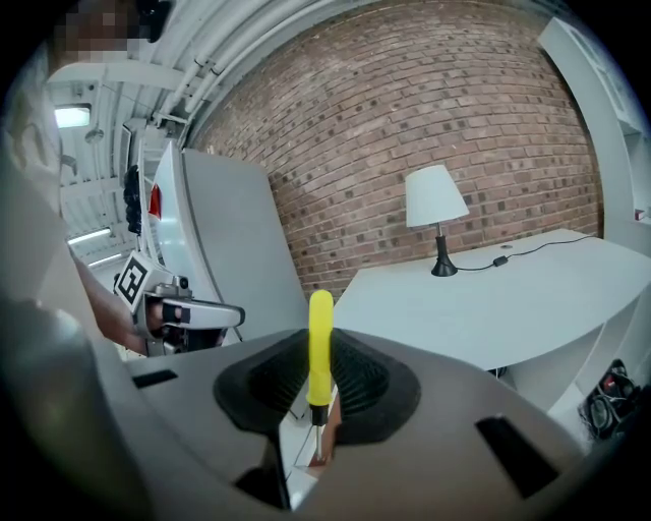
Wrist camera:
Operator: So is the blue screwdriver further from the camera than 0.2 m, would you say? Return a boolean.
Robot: I can't tell, because I don't see any blue screwdriver.
Operator: Say the depth of the screwdriver. [m] No need to be exact. Reply in plain English.
Robot: Roughly 0.10 m from the viewpoint.
Operator: Find the depth of point (366, 129). [m] No need to be exact. Reply in plain English.
Robot: 0.63 m from the camera.
